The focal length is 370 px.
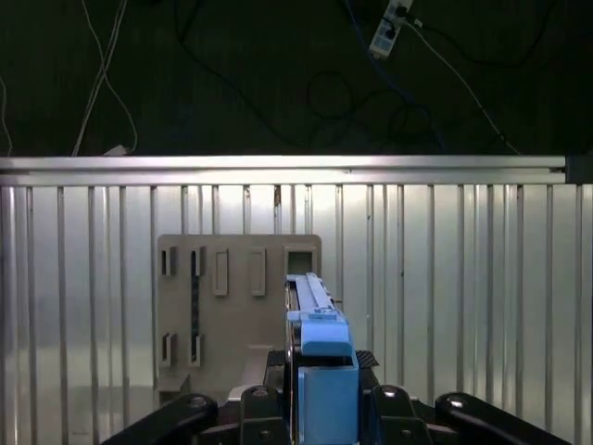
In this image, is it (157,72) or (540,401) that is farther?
(157,72)

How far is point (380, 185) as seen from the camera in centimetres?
47.7

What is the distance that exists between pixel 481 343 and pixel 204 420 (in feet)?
1.565

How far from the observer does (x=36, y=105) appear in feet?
4.226

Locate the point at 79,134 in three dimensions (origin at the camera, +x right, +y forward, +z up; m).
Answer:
(-0.761, 1.290, 0.325)

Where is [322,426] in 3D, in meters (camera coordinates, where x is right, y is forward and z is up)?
(0.010, 0.123, -0.067)

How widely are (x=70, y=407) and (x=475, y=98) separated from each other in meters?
1.432

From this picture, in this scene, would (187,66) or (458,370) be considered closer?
(458,370)

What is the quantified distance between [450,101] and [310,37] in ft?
1.789

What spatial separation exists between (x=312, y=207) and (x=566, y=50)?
1409 millimetres

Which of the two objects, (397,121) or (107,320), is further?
(397,121)

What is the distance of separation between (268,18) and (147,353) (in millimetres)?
1213

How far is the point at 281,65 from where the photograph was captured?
1290 millimetres

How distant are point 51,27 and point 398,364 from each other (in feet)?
5.122

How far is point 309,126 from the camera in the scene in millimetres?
1298

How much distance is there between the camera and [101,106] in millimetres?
1293

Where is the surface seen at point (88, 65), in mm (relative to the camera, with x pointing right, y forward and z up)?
(-730, 1291, 572)

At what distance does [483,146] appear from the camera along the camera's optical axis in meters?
1.307

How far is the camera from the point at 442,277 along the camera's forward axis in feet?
1.573

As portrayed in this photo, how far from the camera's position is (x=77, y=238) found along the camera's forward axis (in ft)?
1.542

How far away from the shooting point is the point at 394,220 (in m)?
0.478
